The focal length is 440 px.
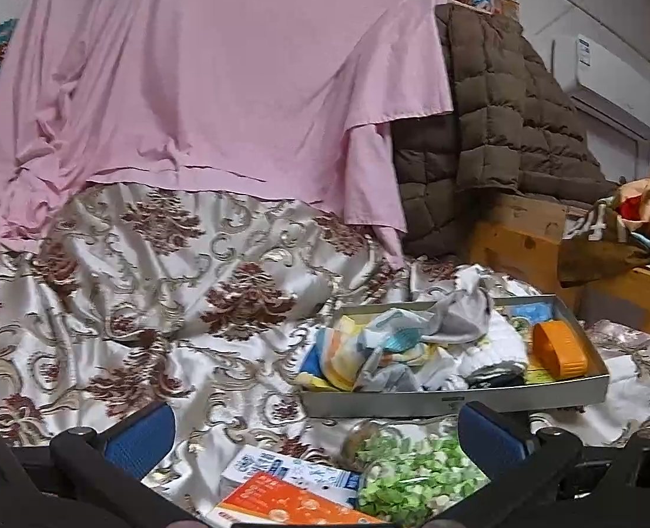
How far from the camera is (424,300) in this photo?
733 mm

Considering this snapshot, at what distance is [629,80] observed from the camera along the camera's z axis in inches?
59.88

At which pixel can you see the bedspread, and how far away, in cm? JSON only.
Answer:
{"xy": [123, 318], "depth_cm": 56.7}

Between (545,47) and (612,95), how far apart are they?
0.351 m

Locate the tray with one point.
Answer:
(453, 401)

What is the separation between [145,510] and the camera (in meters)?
0.060

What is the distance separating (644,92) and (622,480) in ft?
7.513

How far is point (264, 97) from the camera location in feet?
3.782

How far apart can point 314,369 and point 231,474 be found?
0.694ft

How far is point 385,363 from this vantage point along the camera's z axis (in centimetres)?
46.9

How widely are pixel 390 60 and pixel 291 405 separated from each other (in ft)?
2.804

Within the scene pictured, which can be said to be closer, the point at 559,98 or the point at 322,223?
the point at 322,223

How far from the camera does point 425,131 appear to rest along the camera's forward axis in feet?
3.193

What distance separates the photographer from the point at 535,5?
4.829 ft

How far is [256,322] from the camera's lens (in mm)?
695

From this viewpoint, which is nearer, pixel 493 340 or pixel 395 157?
pixel 493 340

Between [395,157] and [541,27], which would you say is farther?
[541,27]

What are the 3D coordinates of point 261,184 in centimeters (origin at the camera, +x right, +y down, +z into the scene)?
(-14.4, -18.2, 99.4)

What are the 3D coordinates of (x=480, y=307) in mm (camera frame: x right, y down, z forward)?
(189, 51, 510)
